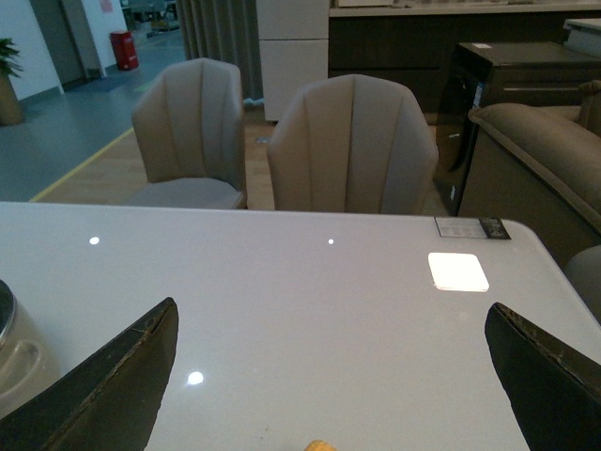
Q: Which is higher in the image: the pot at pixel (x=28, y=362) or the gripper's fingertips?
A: The gripper's fingertips.
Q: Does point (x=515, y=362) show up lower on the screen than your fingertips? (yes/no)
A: Yes.
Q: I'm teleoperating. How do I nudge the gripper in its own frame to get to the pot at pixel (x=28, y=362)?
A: Left: 11.0 in, down: 9.0 in and forward: 6.9 in.
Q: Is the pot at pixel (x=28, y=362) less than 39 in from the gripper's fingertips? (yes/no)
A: Yes.
